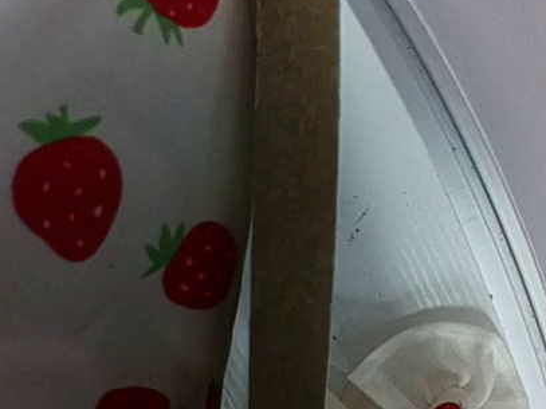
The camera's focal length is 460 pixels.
The depth of the surface at x=483, y=406 is 21 centimeters.
Seen from the camera, the surface at x=521, y=244 lies at a depth of 23 centimeters.
A straight line from the surface at x=346, y=59 to the surface at x=397, y=288 would be 12 centimeters long.
From the viewpoint of this photo, the surface at x=372, y=203 is 22 centimeters away.
The camera is separated from the surface at x=409, y=384 by 20 centimeters.
The surface at x=397, y=288 appears at a camera distance of 22 centimeters.
The depth of the surface at x=490, y=75 is 19 centimeters.
As far as I can tell, the surface at x=346, y=59 is 21 centimeters from the camera.
